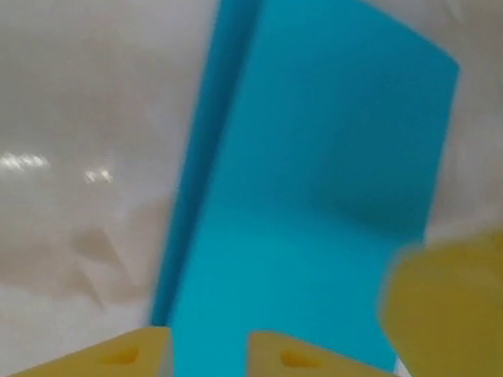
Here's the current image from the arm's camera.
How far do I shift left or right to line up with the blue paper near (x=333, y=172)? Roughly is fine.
4 cm right or so.

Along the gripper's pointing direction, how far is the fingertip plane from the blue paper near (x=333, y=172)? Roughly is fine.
Approximately 9 cm.

